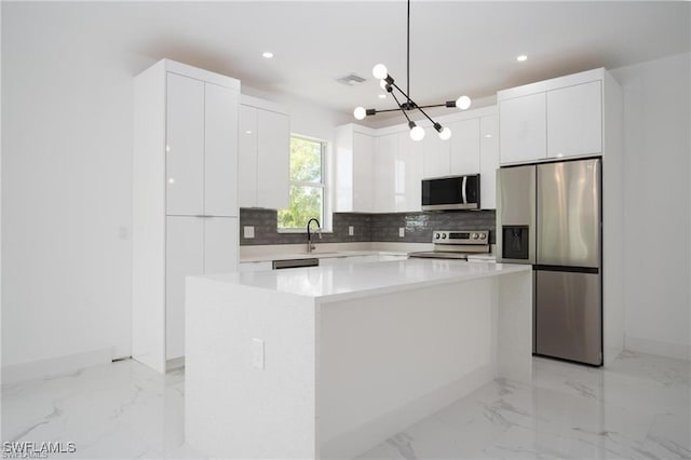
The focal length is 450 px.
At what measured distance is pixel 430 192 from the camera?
5043 millimetres

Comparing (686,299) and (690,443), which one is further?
(686,299)

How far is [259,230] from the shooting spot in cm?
475

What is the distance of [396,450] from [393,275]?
34.6 inches

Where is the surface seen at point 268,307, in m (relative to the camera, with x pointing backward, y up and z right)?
(-1.84, -0.32, -0.32)

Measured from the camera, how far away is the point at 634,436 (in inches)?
93.7

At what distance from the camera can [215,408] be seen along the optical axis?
2137 mm

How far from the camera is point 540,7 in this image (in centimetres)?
300

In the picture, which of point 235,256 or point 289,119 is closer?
point 235,256

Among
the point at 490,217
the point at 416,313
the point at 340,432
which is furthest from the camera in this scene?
the point at 490,217

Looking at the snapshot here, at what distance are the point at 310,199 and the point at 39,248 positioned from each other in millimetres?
2831

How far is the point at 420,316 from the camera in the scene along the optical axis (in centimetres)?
265

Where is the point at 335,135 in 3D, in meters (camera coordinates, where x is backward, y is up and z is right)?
(-5.57, 1.18, -0.13)

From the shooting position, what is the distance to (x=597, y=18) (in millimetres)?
3158

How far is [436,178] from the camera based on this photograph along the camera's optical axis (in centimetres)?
499

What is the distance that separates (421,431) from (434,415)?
0.82 ft

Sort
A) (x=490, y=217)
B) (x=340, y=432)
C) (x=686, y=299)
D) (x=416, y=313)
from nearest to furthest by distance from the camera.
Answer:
1. (x=340, y=432)
2. (x=416, y=313)
3. (x=686, y=299)
4. (x=490, y=217)

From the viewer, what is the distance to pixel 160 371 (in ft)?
11.2

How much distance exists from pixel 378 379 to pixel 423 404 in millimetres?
465

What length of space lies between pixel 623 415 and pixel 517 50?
2.80 meters

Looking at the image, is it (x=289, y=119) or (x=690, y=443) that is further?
(x=289, y=119)

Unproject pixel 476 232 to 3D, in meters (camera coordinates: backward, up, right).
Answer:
(-4.97, -0.03, 1.46)

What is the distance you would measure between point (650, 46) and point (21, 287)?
5231 millimetres
